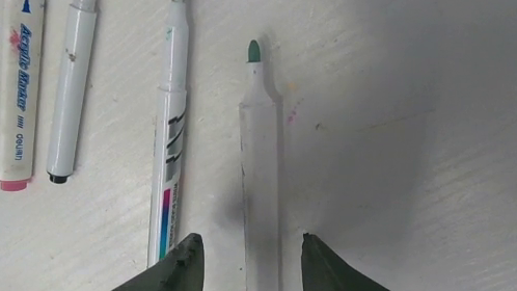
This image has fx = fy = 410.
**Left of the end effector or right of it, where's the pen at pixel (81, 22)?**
Left

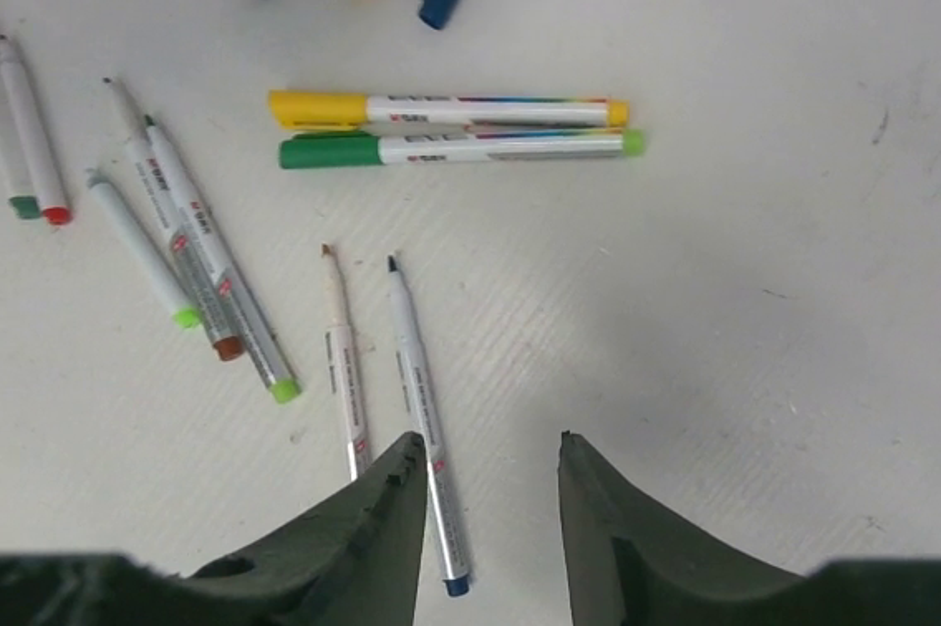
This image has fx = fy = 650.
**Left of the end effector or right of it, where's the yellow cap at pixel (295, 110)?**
Left

